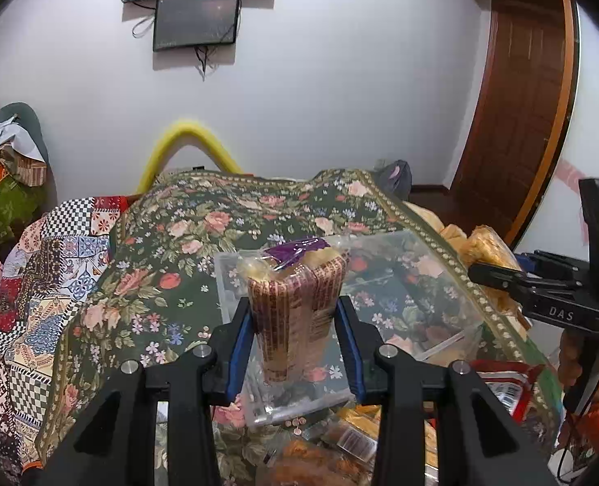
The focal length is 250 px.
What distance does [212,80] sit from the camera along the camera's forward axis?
39.35 inches

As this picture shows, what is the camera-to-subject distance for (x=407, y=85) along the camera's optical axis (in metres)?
1.316

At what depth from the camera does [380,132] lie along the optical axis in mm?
1512

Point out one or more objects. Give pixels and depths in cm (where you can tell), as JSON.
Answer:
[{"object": "tall brown printed biscuit packet", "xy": [296, 303], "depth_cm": 10.1}, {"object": "patchwork quilt", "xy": [43, 286]}, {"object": "dark green floral bedspread", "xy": [198, 237], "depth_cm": 36.3}, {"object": "clear rigid plastic storage box", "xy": [451, 303]}]

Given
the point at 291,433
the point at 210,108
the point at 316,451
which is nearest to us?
the point at 316,451

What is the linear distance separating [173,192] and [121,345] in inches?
14.26

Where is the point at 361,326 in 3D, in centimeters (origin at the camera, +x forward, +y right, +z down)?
(9.6, 2.5, 3.4)

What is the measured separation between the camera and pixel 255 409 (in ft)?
0.449

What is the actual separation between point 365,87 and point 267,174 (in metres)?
0.815

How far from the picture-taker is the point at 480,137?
1.517 m

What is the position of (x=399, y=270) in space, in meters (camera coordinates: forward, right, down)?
(0.365, 0.154, 0.042)

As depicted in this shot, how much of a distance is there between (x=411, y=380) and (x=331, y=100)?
149.1cm

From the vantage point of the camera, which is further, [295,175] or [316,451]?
[295,175]

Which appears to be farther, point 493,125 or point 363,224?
point 493,125

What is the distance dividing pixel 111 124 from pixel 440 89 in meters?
2.145

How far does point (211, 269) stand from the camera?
32.0 centimetres

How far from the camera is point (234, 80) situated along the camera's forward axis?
1.038 meters

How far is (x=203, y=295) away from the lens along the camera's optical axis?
285 mm
